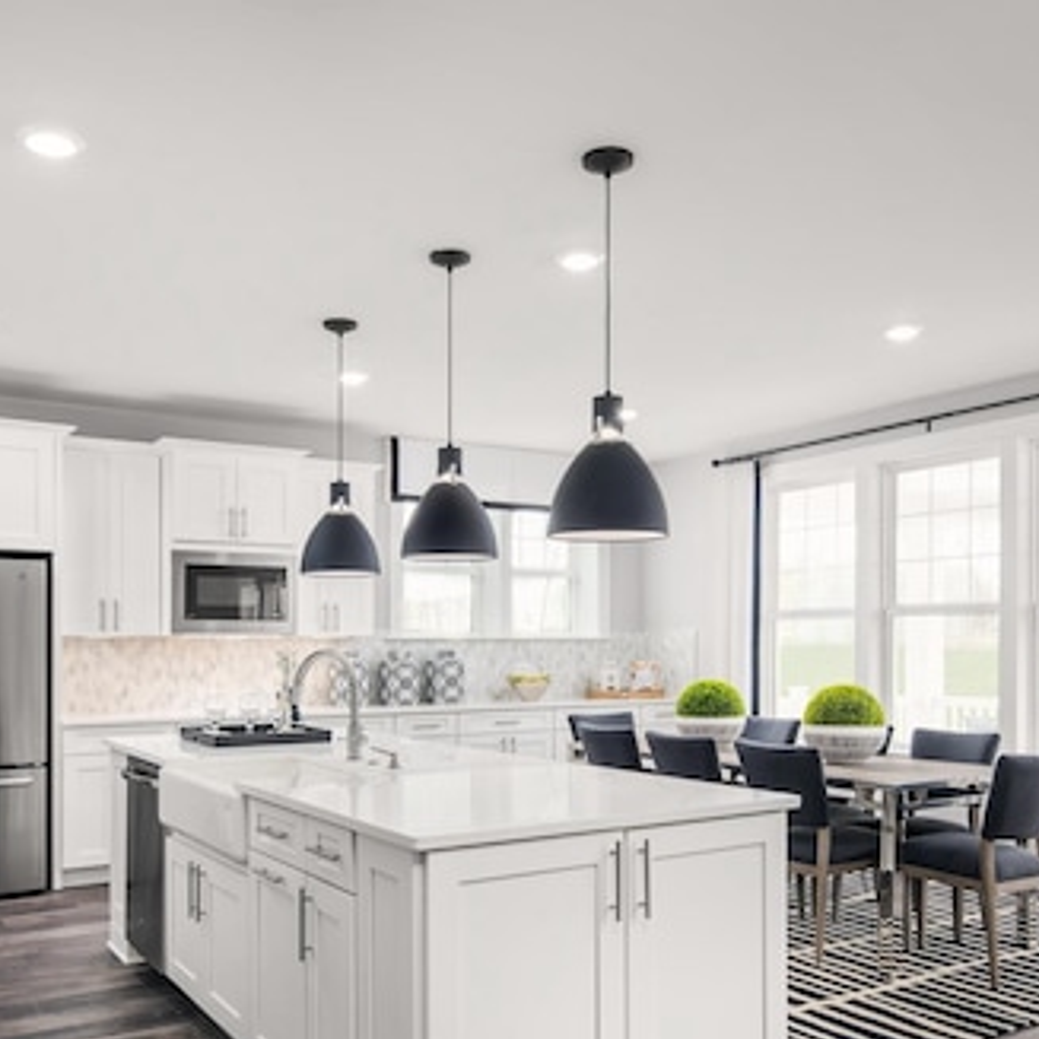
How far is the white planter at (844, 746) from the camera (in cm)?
482.8
